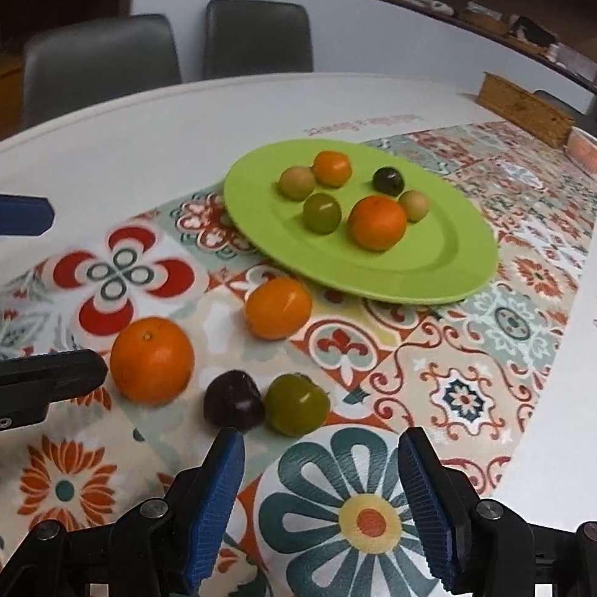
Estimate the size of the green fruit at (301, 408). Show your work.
True span ≈ 2.9 cm
Endpoints: (266, 392), (326, 420)
Span in pixels = √((326 - 266)² + (420 - 392)²) = 66 px
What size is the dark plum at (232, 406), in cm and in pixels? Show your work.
True span ≈ 2.7 cm
Endpoints: (217, 376), (245, 431)
Span in pixels = √((245 - 217)² + (431 - 376)²) = 62 px
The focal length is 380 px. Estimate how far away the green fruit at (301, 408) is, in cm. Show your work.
Distance = focal length · true span / span in pixels = 380 · 2.9 / 66 = 16.7 cm
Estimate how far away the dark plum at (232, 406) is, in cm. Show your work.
Distance = focal length · true span / span in pixels = 380 · 2.7 / 62 = 16.5 cm
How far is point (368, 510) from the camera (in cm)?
15.6
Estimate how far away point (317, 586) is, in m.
0.131
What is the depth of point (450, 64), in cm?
152.3
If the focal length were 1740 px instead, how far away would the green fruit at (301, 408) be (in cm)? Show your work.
Distance = focal length · true span / span in pixels = 1740 · 2.9 / 66 = 76.5 cm
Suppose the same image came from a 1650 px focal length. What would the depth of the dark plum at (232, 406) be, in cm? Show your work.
Distance = focal length · true span / span in pixels = 1650 · 2.7 / 62 = 71.9 cm
